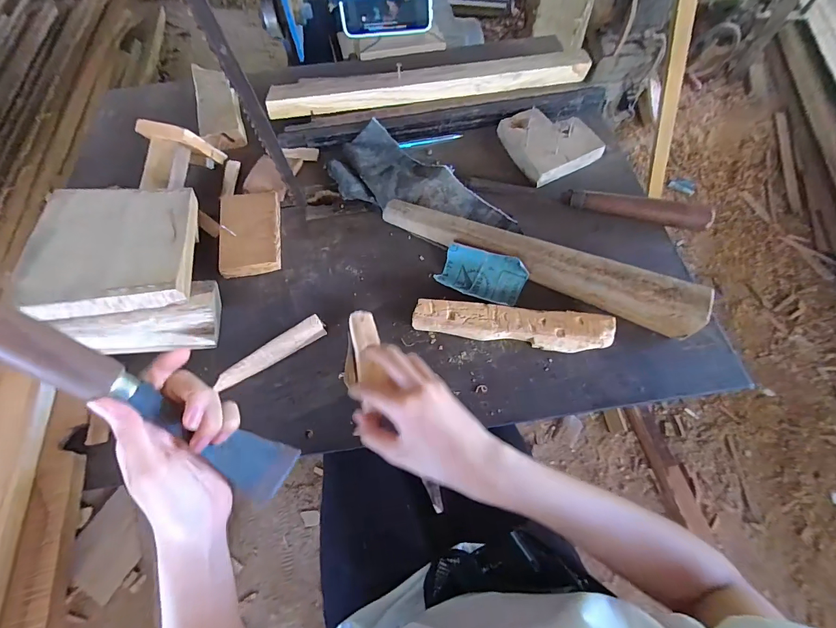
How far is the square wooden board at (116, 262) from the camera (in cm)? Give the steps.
Endpoints: (16, 265), (193, 265)
Real size ≈ 18.7 cm
Apparent size = 193 − 16 = 177 px
Focal length ≈ 370 px
Distance = focal length × real size / apparent size = 370 × 18.7 / 177 = 39.1 cm
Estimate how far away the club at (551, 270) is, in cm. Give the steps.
Endpoints: (385, 220), (712, 311)
Real size ≈ 37.9 cm
Apparent size = √((712 − 385)² + (311 − 220)²) = 339 px
Distance = focal length × real size / apparent size = 370 × 37.9 / 339 = 41.4 cm
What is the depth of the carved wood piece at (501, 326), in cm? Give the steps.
Endpoints: (411, 318), (615, 336)
Real size ≈ 22.0 cm
Apparent size = √((615 − 411)² + (336 − 318)²) = 205 px
Distance = focal length × real size / apparent size = 370 × 22.0 / 205 = 39.7 cm
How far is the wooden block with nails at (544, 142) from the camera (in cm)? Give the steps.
Endpoints: (511, 160), (587, 125)
Real size ≈ 11.7 cm
Apparent size = √((587 − 511)² + (160 − 125)²) = 84 px
Distance = focal length × real size / apparent size = 370 × 11.7 / 84 = 51.5 cm
